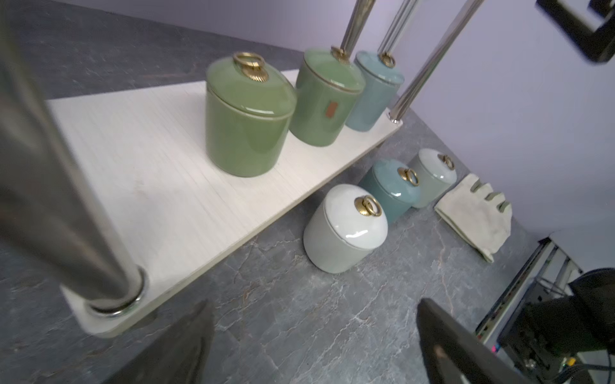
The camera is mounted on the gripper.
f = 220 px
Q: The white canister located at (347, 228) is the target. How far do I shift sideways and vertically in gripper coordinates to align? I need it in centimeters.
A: 3.5cm to the right, then 3.5cm down
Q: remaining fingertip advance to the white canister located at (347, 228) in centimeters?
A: 10.4cm
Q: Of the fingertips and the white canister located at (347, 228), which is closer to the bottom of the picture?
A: the fingertips
